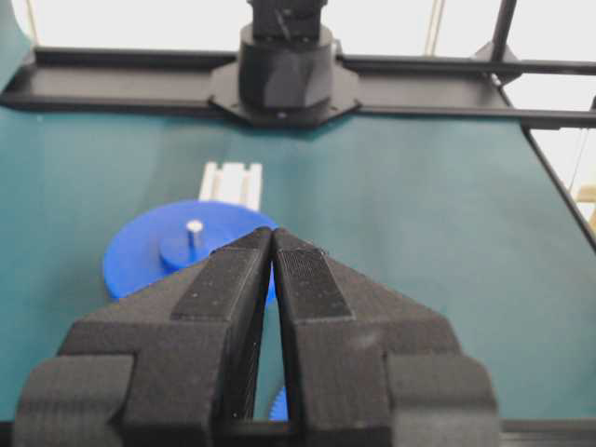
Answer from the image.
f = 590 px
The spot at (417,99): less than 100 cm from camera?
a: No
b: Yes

b

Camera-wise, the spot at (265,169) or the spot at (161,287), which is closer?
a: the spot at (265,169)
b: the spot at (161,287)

b

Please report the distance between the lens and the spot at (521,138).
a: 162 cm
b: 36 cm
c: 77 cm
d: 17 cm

c

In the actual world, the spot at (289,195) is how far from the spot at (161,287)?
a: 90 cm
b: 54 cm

b

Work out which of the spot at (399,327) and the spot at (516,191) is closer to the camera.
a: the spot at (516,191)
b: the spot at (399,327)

b

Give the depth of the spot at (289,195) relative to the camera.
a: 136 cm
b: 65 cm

b

